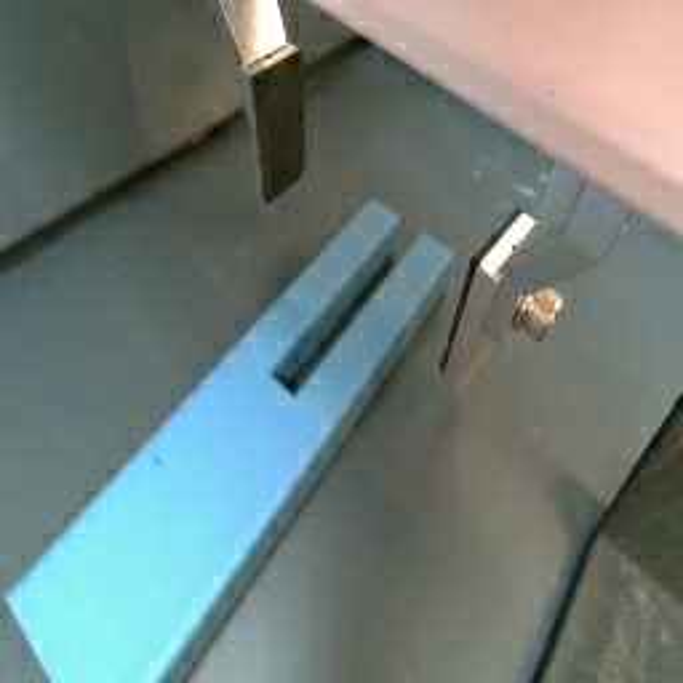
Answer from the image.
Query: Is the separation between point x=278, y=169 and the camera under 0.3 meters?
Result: Yes
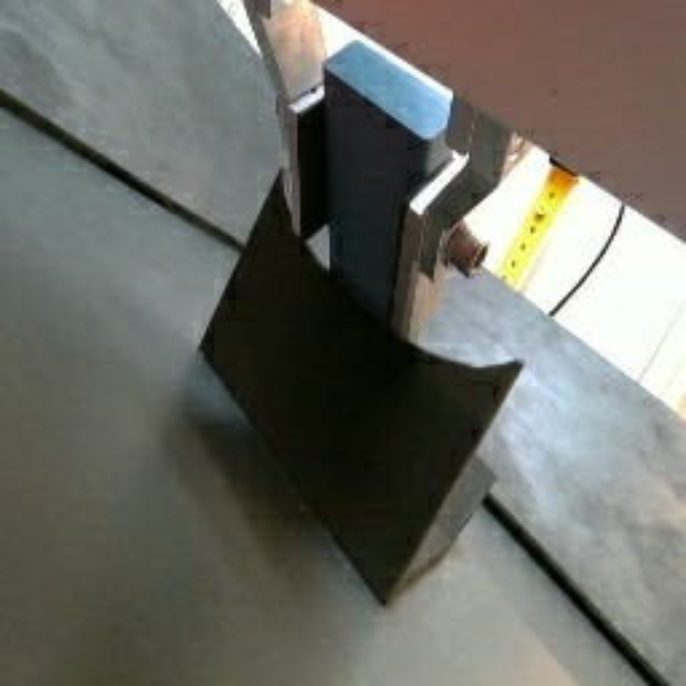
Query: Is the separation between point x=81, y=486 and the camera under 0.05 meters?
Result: No
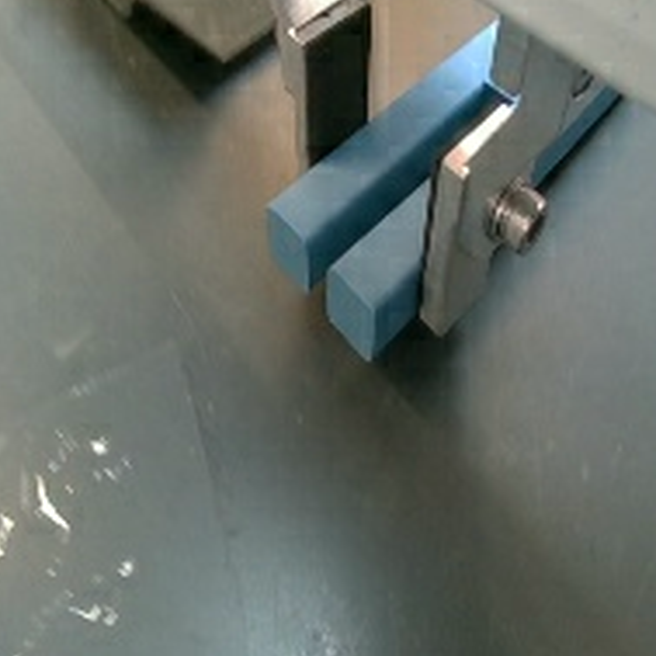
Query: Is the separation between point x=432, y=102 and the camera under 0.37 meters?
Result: Yes
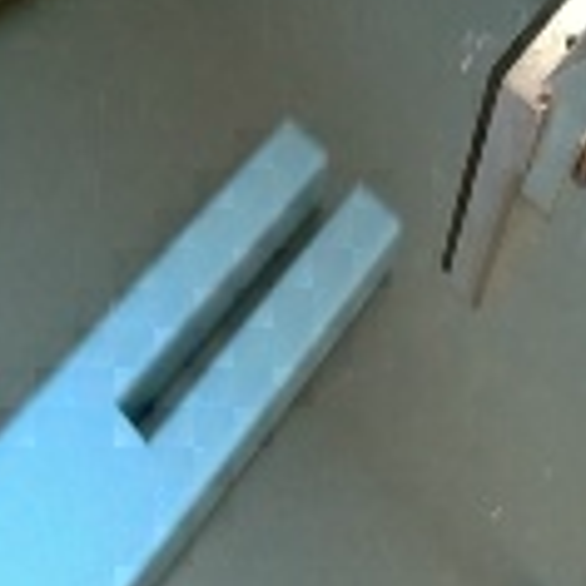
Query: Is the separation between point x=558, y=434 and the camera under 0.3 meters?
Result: Yes
